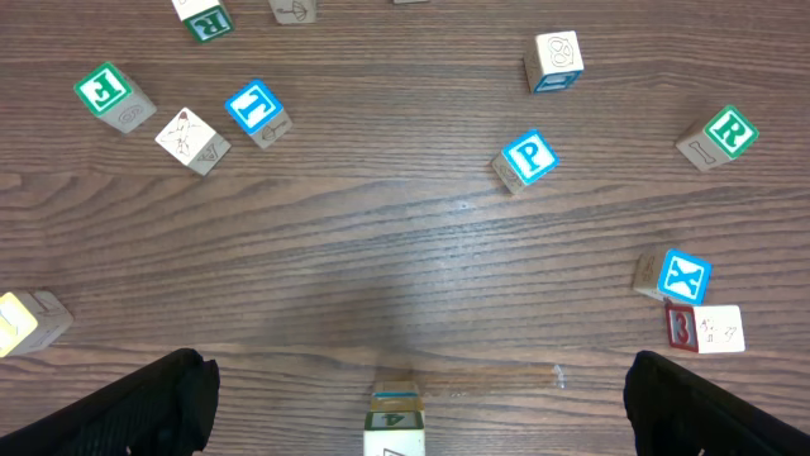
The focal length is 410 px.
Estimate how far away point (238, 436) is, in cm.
27.7
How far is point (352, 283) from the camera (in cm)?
29.3
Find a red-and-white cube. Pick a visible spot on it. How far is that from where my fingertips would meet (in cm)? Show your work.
Where the fingertips would meet: at (403, 374), depth ≈ 9.5 cm
Red-and-white cube: at (704, 328), depth ≈ 26.4 cm
Forward = object depth − fingertip depth = 26.4 − 9.5 = 16.9 cm
Right of the fingertips ≈ 19.4 cm
Down from the fingertips ≈ 3.1 cm
Distance = √(forward² + right² + down²) = √(16.9² + 19.4² + 3.1²) = 25.9 cm
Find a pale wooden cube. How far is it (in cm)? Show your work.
Location: (190, 139)
Edge pixels: (179, 159), (207, 125)
Apparent size = √((207 − 179)² + (159 − 125)²) = 44 px
Physical size ≈ 2.9 cm
Distance = focal length × physical size ÷ apparent size = 410 × 2.9 ÷ 44 = 27.0 cm
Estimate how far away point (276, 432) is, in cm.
27.8
